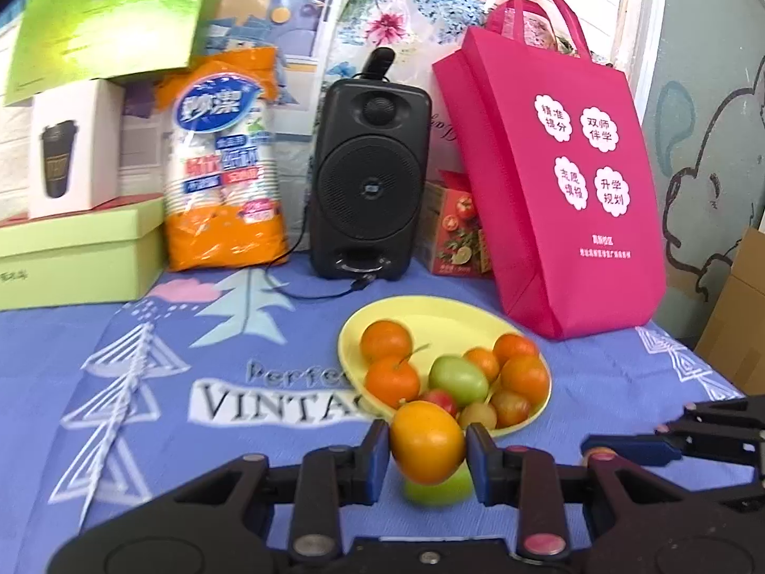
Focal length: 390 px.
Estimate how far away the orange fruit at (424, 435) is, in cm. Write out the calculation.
Real span ~ 3.3 cm
Endpoints: (411, 401), (443, 482)
Span in pixels = sqrt((443 - 411)**2 + (482 - 401)**2) = 87 px
Distance = focal length * real span / span in pixels = 390 * 3.3 / 87 = 14.8 cm
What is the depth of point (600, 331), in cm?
45.7
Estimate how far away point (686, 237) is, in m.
0.838
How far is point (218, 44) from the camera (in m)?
0.338
